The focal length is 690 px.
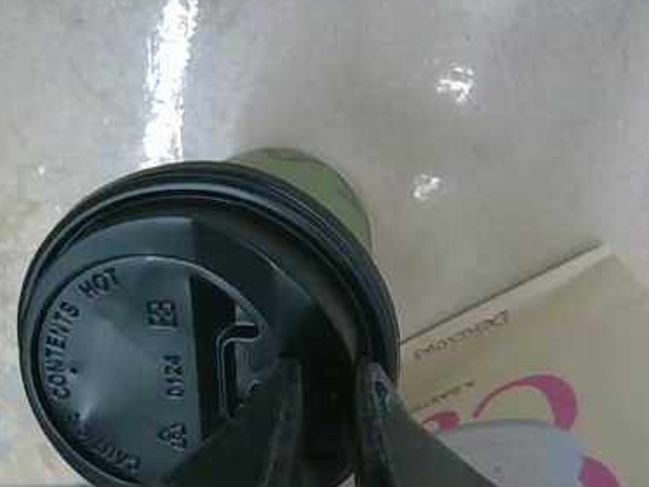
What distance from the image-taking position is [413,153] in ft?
0.825

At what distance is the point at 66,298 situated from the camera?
0.471 ft

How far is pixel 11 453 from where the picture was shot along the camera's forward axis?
30.1cm

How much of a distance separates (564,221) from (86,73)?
18.3 centimetres

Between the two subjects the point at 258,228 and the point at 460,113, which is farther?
the point at 460,113

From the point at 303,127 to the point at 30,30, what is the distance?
102 millimetres

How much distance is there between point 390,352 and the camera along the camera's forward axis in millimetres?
147

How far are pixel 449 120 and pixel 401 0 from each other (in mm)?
44

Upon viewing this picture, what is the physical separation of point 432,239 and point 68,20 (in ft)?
0.498

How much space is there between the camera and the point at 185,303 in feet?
0.459

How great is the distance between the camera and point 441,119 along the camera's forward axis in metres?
0.247

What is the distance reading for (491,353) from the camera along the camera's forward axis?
0.743 feet

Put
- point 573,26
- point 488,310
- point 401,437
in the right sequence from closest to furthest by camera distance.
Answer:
1. point 401,437
2. point 573,26
3. point 488,310

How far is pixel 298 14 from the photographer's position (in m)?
0.241

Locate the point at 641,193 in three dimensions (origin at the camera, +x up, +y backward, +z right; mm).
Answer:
(18, -250, 116)

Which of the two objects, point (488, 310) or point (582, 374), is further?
point (488, 310)

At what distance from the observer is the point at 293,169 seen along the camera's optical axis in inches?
8.98

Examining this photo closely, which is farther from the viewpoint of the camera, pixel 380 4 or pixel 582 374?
pixel 380 4

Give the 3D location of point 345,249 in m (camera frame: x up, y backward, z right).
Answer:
(-0.001, -0.145, 0.004)

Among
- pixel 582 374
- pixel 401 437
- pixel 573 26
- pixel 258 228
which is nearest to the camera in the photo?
pixel 401 437

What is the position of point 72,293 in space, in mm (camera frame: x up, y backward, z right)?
(-10, -143, -53)

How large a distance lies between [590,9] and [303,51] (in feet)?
0.323

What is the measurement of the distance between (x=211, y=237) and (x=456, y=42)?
0.143 metres
